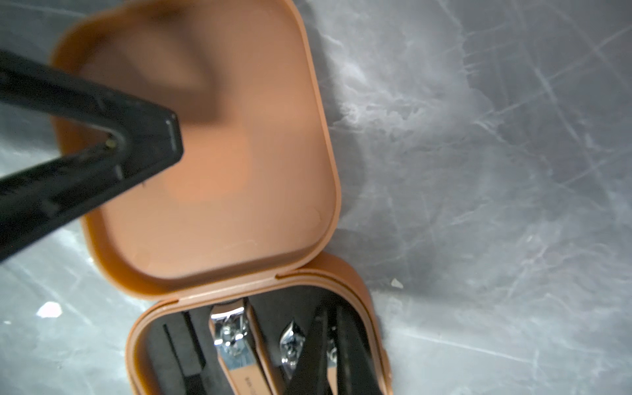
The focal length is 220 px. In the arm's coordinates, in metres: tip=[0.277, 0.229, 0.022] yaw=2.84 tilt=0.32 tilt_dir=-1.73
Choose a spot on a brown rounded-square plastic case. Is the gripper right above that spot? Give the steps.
Brown rounded-square plastic case: at (328, 273)
Where the gripper would land: (324, 300)
Error right in the picture ≈ 0.002 m
Error up in the picture ≈ 0.020 m
Picture right, in the arm's axes = (cos(yaw), sin(yaw)) = (cos(2.84), sin(2.84)) = (-0.955, 0.297)
Picture up, in the arm's axes = (-sin(yaw), cos(yaw)) = (-0.297, -0.955)
Move = error right · picture right + error up · picture up = 0.002 · (-0.955, 0.297) + 0.020 · (-0.297, -0.955) = (-0.008, -0.019) m
New position = tip + move = (0.277, 0.229) + (-0.008, -0.019) = (0.269, 0.210) m
Distance to move = √((-0.008)² + (-0.019)²) = 0.021 m
Lined up (within 0.02 m)? 0.021 ≥ 0.02, so no
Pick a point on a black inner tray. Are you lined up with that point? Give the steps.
Black inner tray: at (178, 341)
Where the gripper would land: (324, 300)
Error right in the picture ≈ -0.066 m
Error up in the picture ≈ -0.013 m
Picture right, in the arm's axes = (cos(yaw), sin(yaw)) = (cos(2.84), sin(2.84)) = (-0.955, 0.297)
Picture up, in the arm's axes = (-sin(yaw), cos(yaw)) = (-0.297, -0.955)
Move = error right · picture right + error up · picture up = -0.066 · (-0.955, 0.297) + (-0.013) · (-0.297, -0.955) = (0.067, -0.007) m
New position = tip + move = (0.277, 0.229) + (0.067, -0.007) = (0.344, 0.222) m
Distance to move = √(0.067² + (-0.007)²) = 0.067 m
Lined up (within 0.02 m)? 0.067 ≥ 0.02, so no
